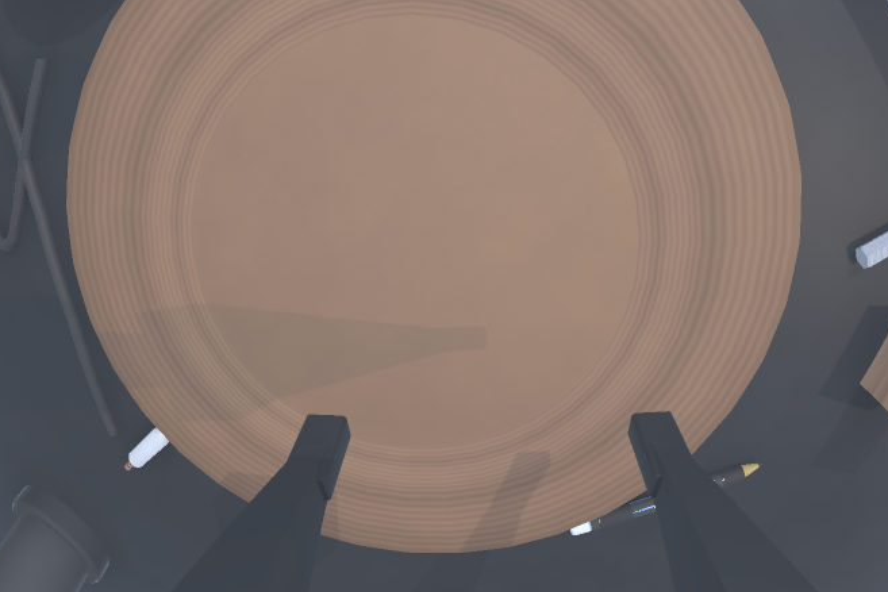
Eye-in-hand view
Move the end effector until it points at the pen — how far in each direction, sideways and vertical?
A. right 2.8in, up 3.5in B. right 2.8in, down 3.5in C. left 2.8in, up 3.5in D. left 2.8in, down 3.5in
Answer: B. right 2.8in, down 3.5in
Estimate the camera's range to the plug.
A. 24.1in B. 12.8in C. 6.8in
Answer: C. 6.8in
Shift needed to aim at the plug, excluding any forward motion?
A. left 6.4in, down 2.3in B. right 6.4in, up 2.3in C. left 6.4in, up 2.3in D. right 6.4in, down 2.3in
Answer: A. left 6.4in, down 2.3in
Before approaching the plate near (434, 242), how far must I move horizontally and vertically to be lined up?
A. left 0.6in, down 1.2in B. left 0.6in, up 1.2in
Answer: B. left 0.6in, up 1.2in
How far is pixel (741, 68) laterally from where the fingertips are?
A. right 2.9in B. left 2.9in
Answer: A. right 2.9in
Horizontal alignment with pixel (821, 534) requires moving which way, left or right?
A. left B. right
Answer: B. right
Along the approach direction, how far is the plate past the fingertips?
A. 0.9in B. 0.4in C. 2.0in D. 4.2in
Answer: C. 2.0in
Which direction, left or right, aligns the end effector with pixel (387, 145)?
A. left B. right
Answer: A. left
